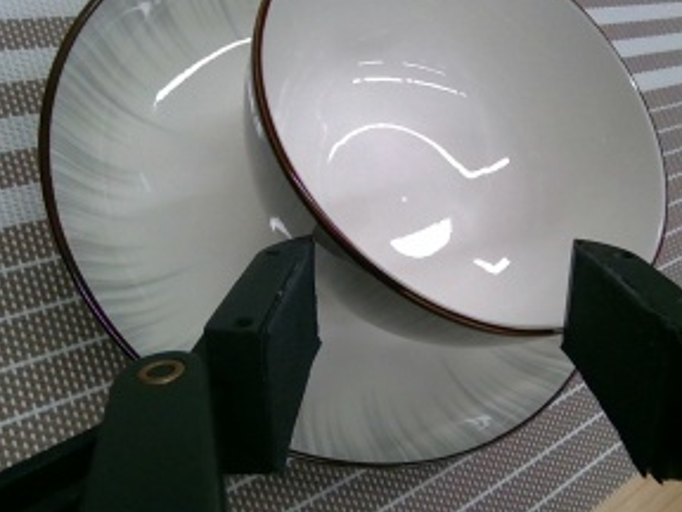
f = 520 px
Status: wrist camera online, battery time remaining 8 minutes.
Can you see whether point (x=661, y=354) or point (x=133, y=269) is farther from the camera? Answer in a sentence.
Of point (x=661, y=354) and point (x=133, y=269), the camera is farther from point (x=133, y=269).

how far point (x=162, y=216) from the spot at pixel (x=133, y=202)
(in inches) Answer in a sentence.
The Euclidean distance from point (x=162, y=216) to the spot at pixel (x=133, y=202) measures 0.3 inches.

In this image, which is closer: point (x=268, y=370) or point (x=119, y=276)? Answer in a sentence.
Of point (x=268, y=370) and point (x=119, y=276), the camera is closer to point (x=268, y=370).

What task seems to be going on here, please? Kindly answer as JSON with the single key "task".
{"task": "handling a bowl that is resting on a plate, either picking it up or placing it"}

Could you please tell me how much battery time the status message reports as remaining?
8 minutes

Could you estimate how far the spot at pixel (x=133, y=202) is from the camera? (in inches) Answer in a sentence.
In camera coordinates, the spot at pixel (x=133, y=202) has a depth of 5.9 inches.

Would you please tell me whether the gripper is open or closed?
It is open.

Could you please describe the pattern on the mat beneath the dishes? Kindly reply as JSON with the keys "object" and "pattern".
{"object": "mat", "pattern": "woven texture with white stripes on grey-brown"}

